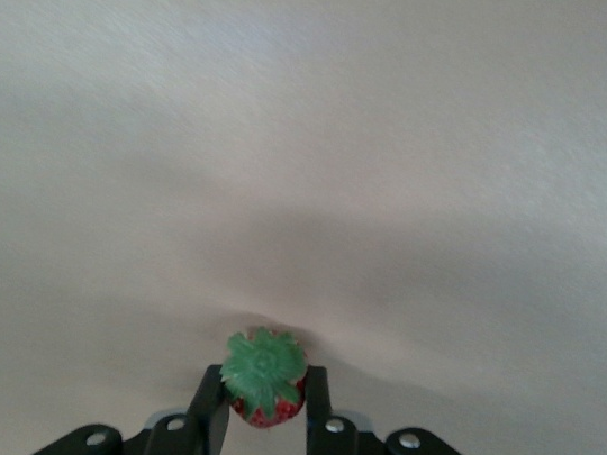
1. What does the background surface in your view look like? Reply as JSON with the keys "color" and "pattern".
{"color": "pale grey-white", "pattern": "plain"}
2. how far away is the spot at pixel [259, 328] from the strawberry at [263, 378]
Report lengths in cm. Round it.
2 centimeters
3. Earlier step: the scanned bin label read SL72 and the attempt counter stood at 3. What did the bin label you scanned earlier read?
SL72
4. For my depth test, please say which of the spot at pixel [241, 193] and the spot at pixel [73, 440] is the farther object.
the spot at pixel [241, 193]
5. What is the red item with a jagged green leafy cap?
It is a strawberry, possibly an artificial one.
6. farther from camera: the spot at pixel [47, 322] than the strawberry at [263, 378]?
yes
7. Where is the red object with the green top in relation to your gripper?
It is between the two black fingers of your gripper.
